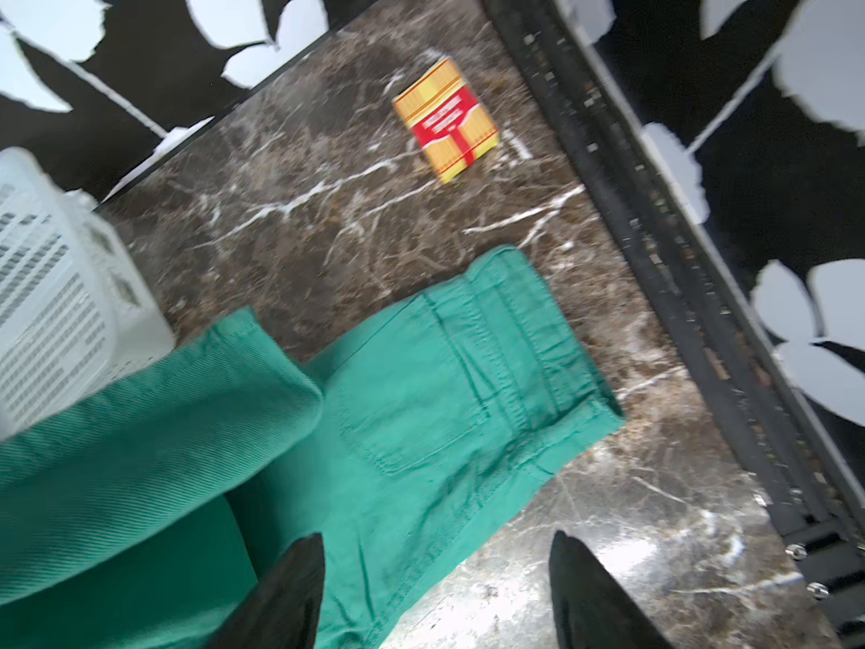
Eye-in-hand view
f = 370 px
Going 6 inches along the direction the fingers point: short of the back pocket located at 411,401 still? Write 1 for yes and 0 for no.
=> 1
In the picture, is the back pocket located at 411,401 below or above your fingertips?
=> above
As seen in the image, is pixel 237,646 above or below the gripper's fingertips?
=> below
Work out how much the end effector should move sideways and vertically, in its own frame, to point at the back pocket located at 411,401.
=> left 2.2 centimetres / down 12.5 centimetres
